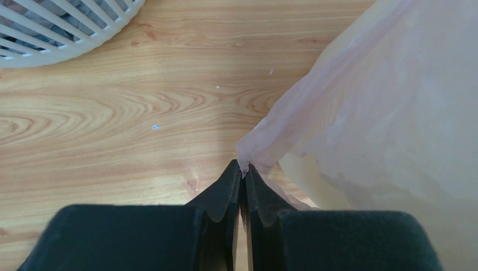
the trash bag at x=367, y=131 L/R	Right.
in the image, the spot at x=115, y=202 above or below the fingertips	Below.
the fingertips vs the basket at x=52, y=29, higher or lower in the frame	Lower.
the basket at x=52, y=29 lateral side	Left.
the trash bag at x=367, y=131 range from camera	10.6 inches.
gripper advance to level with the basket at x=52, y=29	3.5 inches.
